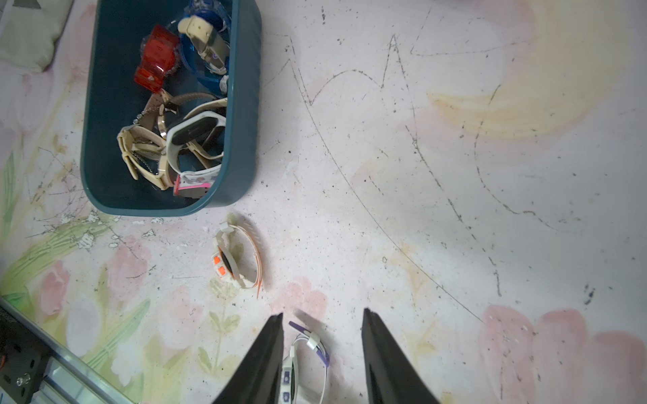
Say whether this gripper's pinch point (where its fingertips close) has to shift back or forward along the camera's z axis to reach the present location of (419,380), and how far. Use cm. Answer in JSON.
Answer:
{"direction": "back", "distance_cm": 3.4}

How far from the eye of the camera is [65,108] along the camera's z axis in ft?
1.081

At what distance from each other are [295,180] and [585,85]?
0.820ft

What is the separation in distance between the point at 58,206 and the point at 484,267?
20.33 inches

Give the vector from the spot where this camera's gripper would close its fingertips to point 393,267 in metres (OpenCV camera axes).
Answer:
(0.064, 0.007, 0.107)

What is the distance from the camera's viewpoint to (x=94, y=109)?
0.222 metres

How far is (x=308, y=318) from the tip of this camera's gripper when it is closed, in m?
0.136

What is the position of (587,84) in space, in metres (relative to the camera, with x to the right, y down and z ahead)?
(0.211, -0.083, 0.178)

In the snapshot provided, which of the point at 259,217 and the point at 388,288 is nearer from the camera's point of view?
the point at 388,288

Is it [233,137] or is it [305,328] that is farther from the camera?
[305,328]

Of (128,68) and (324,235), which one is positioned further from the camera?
(128,68)

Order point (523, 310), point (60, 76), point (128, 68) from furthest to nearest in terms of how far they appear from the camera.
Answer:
point (60, 76)
point (128, 68)
point (523, 310)

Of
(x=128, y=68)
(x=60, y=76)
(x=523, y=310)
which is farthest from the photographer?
(x=60, y=76)

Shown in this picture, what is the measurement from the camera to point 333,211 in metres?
0.220

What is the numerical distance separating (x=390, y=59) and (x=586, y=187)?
0.185m

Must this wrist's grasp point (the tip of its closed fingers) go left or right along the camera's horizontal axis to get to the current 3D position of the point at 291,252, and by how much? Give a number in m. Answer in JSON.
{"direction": "left", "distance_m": 0.029}

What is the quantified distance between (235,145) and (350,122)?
0.110 meters

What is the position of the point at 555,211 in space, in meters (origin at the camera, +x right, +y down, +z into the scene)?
(0.184, 0.010, 0.177)

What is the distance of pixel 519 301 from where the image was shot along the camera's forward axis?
0.178 metres

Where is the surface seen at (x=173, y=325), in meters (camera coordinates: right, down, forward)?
(-0.164, 0.133, 0.253)

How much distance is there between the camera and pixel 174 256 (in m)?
0.261

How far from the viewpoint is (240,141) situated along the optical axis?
0.635 feet

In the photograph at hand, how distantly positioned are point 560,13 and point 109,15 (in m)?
0.420

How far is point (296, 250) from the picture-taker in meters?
0.226

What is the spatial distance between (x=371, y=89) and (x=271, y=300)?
217mm

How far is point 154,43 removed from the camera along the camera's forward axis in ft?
0.821

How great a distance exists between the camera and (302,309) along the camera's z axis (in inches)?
8.63
